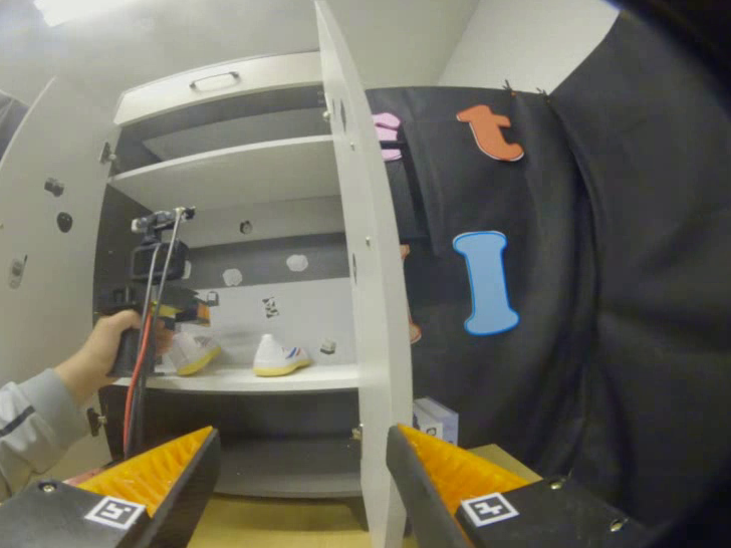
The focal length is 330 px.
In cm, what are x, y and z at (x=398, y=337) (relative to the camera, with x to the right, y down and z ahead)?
(2.1, 4.4, 19.6)

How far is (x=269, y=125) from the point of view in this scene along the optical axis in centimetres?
67.2

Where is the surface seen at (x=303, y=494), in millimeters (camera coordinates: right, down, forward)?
(-84, 418, 415)

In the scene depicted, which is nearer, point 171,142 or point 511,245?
point 171,142

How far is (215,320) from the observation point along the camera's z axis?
28.01 inches

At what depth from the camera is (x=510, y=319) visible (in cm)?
86.0

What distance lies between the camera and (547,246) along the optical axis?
0.90 metres

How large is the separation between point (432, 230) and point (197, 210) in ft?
2.13

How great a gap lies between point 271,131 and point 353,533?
3.247ft

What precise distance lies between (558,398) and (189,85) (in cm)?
139.8

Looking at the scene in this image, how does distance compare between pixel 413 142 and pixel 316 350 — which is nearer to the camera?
pixel 316 350

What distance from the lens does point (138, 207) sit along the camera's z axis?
620 mm

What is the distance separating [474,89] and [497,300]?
93.5cm

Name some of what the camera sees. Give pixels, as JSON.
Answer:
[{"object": "cable", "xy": [140, 371]}]

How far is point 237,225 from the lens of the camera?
76.3 centimetres

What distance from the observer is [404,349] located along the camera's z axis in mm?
195

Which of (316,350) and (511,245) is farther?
(511,245)

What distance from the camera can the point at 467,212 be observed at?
0.92 metres
